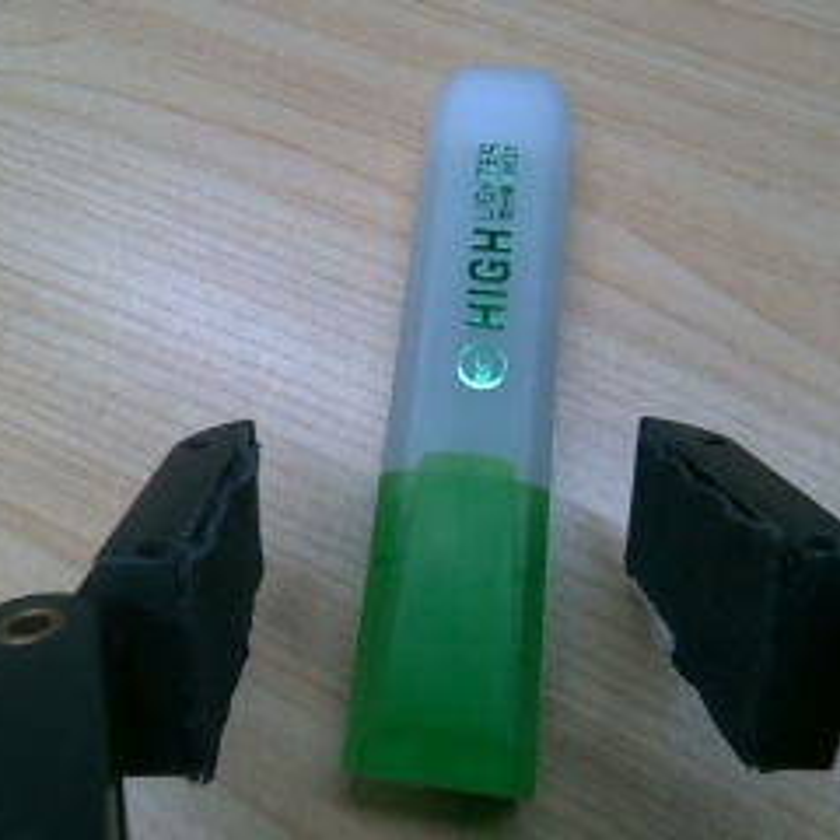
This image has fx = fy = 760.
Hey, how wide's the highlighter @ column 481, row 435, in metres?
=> around 0.024 metres
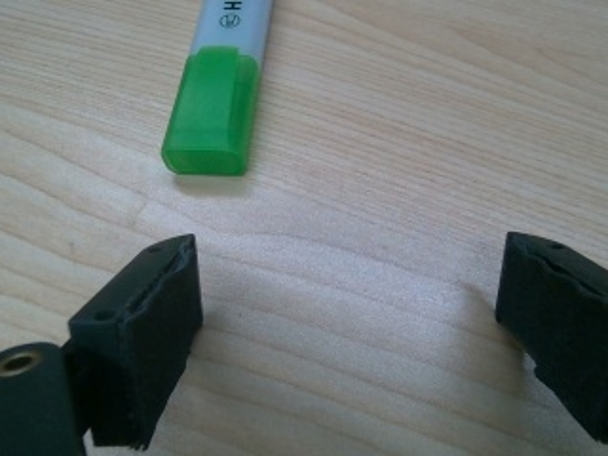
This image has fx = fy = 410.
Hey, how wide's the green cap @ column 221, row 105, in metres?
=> around 0.023 metres
